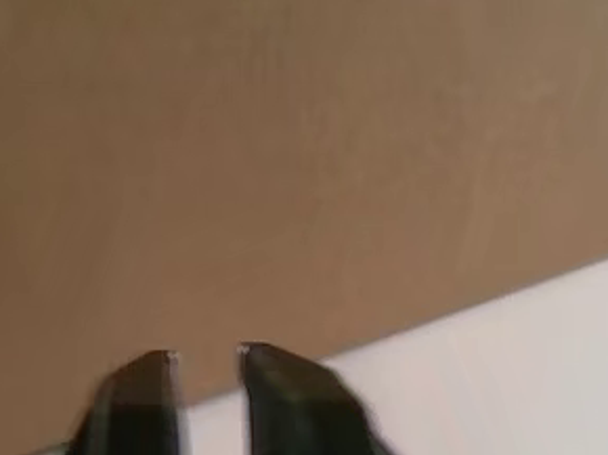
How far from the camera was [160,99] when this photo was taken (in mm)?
130

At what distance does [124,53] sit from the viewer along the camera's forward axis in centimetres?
12.3

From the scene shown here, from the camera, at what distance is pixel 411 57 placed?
158 millimetres

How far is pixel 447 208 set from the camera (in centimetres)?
19.1

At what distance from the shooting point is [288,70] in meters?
0.14

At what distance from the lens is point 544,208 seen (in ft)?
0.70

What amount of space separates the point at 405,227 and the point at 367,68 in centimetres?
4.5

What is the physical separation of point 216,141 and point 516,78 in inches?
2.70

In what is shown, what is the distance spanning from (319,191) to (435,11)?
37mm

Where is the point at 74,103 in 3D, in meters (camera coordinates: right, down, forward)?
(-0.034, -0.019, 0.123)

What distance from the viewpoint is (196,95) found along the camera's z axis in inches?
5.29

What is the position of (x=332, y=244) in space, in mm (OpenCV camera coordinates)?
(5, 4, 175)

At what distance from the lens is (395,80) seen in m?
0.16

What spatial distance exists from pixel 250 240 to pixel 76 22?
0.06 m

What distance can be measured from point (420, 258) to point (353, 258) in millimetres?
21

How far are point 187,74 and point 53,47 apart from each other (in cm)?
2.3

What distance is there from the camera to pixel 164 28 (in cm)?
12.4

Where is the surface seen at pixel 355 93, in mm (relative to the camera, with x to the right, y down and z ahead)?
(9, -24, 155)
